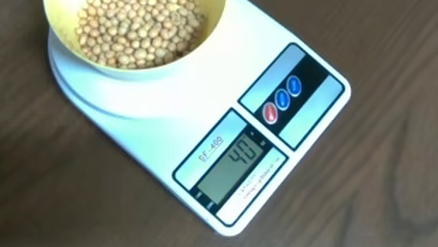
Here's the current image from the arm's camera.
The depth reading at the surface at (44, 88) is 352 millimetres.
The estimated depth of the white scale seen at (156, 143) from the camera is 320 millimetres.
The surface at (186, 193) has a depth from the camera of 314 millimetres.
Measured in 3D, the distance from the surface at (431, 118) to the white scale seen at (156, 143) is 217 millimetres.
